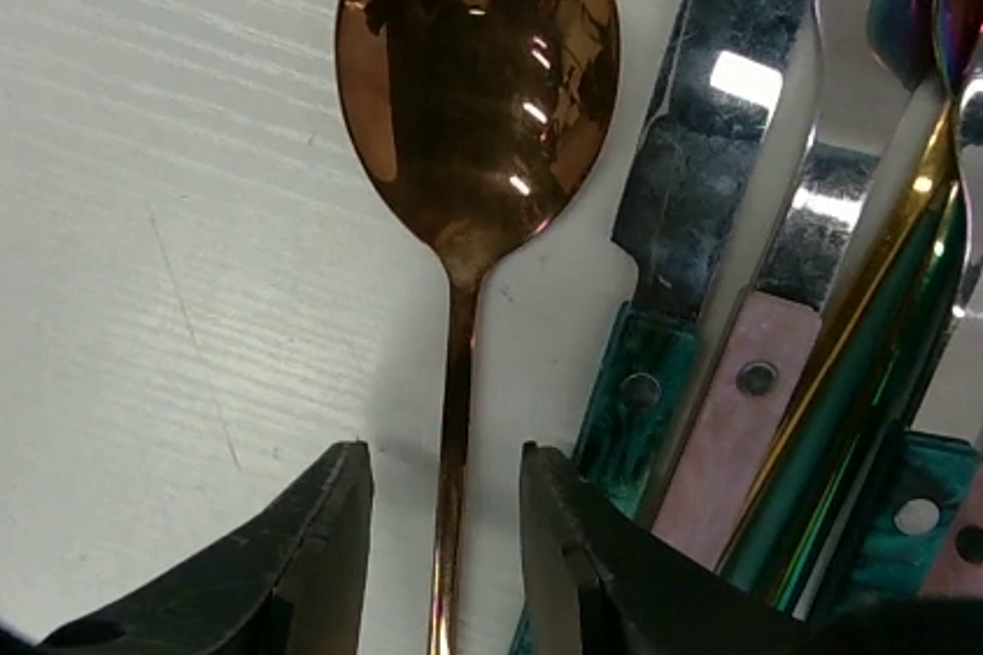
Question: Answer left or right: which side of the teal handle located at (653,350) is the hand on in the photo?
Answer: left

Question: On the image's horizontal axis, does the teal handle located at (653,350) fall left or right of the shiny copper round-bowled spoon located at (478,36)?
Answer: right

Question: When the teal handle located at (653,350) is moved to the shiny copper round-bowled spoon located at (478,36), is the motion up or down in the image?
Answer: up

